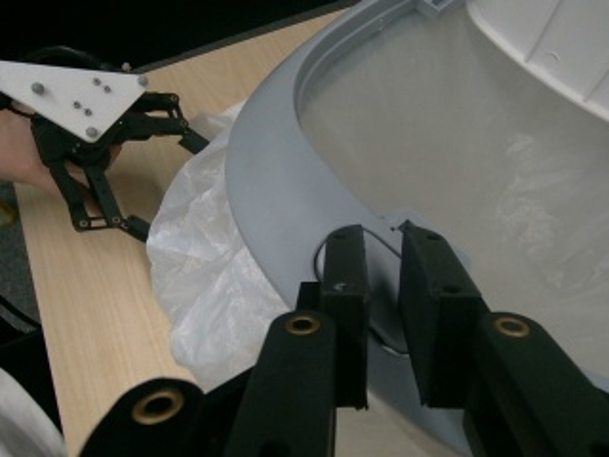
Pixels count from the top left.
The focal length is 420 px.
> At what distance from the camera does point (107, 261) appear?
~39.9 cm
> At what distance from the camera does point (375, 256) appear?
~9.6 cm
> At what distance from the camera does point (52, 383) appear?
~44.0 cm
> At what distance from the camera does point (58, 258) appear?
~40.5 cm
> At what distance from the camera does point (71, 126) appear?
~27.7 cm
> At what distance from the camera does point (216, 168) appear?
~15.7 cm
